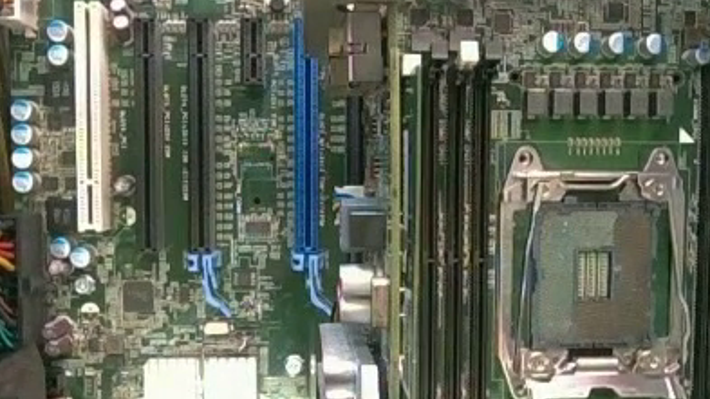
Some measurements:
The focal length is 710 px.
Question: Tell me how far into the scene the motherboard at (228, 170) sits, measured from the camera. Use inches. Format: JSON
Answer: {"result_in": 11.0}

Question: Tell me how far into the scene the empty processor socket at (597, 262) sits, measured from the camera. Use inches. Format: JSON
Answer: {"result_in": 11.3}

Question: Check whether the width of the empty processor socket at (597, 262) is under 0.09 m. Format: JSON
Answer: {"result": true}

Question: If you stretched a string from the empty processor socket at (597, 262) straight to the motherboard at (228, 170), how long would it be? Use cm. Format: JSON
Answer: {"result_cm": 15.3}

